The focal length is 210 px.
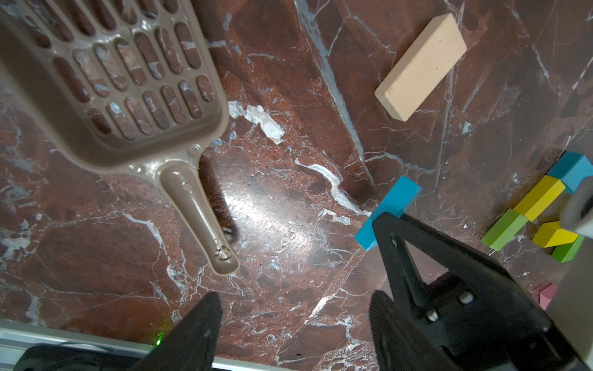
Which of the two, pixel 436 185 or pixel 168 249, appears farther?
pixel 436 185

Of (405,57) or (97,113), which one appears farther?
(405,57)

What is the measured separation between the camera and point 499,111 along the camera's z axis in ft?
0.629

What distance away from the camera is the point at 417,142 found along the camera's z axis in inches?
7.21

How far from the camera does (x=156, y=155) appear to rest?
0.116 metres

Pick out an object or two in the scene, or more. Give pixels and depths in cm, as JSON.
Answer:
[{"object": "brown slotted scoop", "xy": [106, 80], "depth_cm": 11.4}]

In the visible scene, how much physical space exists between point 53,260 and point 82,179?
70mm

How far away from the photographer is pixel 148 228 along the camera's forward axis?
158 mm

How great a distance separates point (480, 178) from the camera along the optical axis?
0.223m

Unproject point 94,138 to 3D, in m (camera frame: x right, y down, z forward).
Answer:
(-0.118, -0.025, 0.122)

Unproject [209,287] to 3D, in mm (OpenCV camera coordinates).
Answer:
(-81, 91, 196)

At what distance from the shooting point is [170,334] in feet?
0.230

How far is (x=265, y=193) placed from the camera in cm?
16.9

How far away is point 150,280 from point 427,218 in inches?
10.91

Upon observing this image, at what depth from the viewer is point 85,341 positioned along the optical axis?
0.609ft

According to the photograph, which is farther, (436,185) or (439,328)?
(436,185)

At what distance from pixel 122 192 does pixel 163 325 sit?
138 millimetres

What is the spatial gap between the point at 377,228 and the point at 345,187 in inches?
1.76
